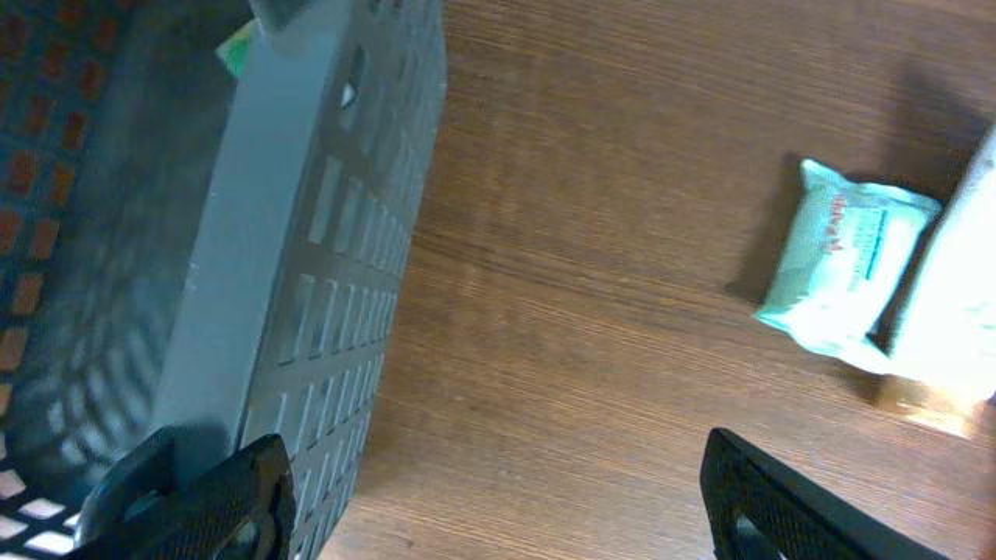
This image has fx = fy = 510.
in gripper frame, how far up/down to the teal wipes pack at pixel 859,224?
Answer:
Down by 34 mm
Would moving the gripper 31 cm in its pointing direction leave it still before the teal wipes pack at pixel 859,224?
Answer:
No
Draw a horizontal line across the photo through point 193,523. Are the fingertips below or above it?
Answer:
Above
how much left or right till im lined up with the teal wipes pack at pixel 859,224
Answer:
Right by 226 mm
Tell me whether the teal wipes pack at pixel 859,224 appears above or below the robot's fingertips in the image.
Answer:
Above
